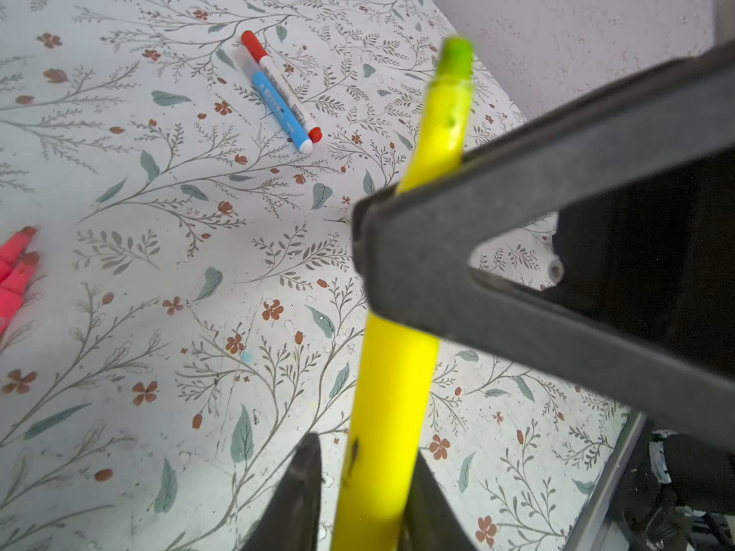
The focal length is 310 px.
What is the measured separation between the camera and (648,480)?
31.0cm

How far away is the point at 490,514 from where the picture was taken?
248 mm

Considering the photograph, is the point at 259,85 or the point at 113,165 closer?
the point at 113,165

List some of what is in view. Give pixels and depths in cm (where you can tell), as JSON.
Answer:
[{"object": "blue pen", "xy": [285, 111], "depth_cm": 31.3}, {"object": "whitish-clear pen cap", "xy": [243, 60]}]

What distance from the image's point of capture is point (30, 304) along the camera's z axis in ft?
0.606

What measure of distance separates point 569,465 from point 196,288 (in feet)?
1.183

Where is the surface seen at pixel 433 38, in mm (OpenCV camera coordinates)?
(114, -386, 535)

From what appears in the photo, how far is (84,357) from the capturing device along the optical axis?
186 millimetres

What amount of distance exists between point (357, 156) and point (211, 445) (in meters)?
0.287

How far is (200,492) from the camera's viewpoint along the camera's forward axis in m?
0.184

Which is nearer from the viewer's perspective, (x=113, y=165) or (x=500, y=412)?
(x=113, y=165)

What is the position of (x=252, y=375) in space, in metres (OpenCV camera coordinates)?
(-0.082, 0.067, 0.219)

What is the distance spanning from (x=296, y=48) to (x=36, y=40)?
244 mm

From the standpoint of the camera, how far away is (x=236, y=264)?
0.805 ft

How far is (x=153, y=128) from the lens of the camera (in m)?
0.263

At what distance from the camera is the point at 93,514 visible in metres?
0.163

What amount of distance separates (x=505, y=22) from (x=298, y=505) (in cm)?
74.7

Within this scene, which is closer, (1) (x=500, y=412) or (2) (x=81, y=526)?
(2) (x=81, y=526)
